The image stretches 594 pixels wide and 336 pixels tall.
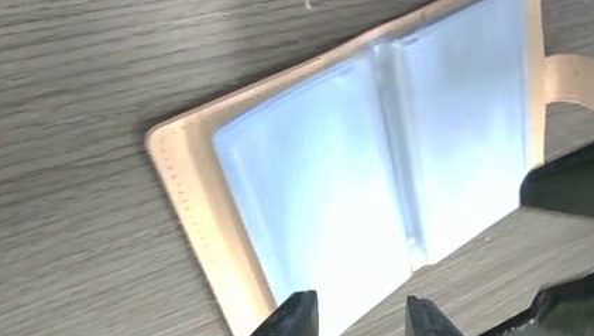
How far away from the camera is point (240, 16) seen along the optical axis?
182 millimetres

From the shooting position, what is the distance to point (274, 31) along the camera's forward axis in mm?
188

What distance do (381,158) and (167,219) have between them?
0.249 ft

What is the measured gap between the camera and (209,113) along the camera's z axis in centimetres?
18.4

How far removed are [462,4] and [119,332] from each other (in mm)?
161

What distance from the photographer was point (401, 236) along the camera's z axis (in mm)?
234

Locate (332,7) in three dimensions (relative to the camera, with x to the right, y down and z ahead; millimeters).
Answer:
(12, -49, 195)

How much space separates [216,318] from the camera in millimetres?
213

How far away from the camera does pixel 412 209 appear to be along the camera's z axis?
0.23 m

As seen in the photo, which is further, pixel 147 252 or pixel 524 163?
pixel 524 163

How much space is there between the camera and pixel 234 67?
0.19 meters

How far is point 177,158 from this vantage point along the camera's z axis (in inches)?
7.26

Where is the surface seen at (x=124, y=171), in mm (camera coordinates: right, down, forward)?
(-48, 2, 180)

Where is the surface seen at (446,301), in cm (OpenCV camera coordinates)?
(7.0, 6.2, 27.5)

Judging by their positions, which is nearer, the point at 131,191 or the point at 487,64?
the point at 131,191

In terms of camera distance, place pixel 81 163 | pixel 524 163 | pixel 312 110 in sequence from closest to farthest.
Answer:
pixel 81 163, pixel 312 110, pixel 524 163

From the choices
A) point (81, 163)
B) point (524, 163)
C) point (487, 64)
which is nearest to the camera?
point (81, 163)

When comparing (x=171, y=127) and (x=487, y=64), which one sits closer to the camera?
(x=171, y=127)

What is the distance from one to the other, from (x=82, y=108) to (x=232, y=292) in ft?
0.26

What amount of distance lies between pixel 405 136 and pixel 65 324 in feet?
0.41

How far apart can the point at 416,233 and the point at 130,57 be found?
0.411ft

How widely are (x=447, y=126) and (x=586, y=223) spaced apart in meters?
0.14

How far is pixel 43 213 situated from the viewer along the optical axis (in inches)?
6.82
